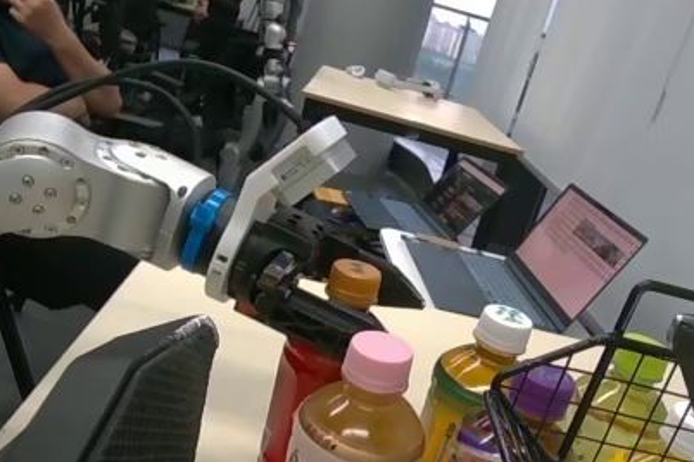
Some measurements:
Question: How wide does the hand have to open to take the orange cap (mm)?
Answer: Roughly 29 mm

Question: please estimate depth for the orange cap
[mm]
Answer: Roughly 369 mm

